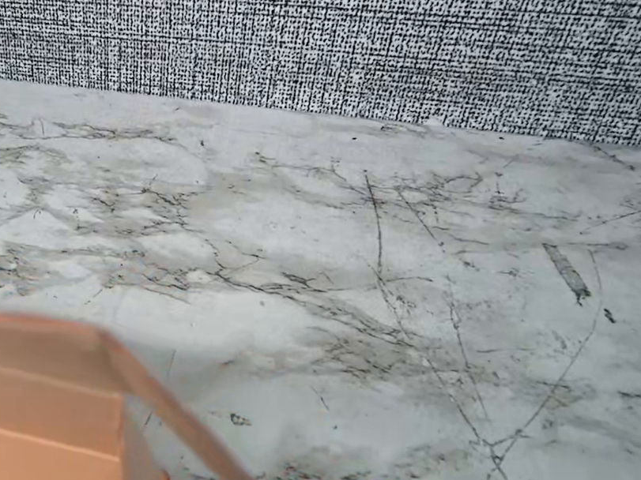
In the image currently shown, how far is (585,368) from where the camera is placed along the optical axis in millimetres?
298

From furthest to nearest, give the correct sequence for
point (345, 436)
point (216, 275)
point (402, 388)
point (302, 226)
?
point (302, 226) > point (216, 275) > point (402, 388) > point (345, 436)

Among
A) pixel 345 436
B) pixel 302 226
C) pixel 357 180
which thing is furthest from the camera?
pixel 357 180

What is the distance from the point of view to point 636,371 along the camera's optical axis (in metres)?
0.304

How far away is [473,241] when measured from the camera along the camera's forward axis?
0.358 m

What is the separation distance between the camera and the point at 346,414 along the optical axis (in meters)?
0.246

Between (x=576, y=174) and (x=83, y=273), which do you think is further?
(x=576, y=174)

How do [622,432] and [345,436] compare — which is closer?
[345,436]

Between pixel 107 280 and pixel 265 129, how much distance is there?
19.4cm

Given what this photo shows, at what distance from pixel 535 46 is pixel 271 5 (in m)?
0.197

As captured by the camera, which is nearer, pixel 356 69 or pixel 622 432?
pixel 622 432

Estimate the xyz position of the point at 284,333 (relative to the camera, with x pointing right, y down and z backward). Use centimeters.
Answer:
(-1.9, 4.3, -27.3)

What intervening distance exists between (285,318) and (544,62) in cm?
31.4

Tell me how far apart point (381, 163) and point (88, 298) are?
230mm

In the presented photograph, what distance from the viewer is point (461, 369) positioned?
0.281 m

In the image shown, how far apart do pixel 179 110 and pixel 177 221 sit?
141 mm

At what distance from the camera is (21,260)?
0.268 metres

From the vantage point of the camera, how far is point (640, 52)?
19.10 inches

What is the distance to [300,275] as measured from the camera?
0.305 metres

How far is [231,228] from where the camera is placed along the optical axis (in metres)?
0.325

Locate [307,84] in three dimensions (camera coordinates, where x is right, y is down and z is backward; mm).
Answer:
(-15, -125, -482)

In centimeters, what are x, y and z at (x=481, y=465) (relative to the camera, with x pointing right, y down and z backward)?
(5.8, 8.4, -24.5)

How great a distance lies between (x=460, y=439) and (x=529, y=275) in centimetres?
12.0
